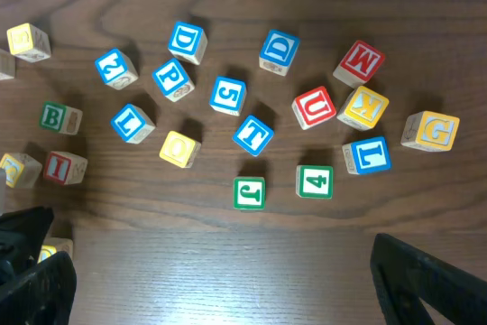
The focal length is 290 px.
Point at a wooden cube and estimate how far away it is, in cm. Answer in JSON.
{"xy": [28, 39], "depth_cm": 32.7}
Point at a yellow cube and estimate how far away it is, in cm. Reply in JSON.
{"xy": [366, 103], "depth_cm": 27.0}
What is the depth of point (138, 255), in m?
0.335
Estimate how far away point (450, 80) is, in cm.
28.6
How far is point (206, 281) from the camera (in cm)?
32.1
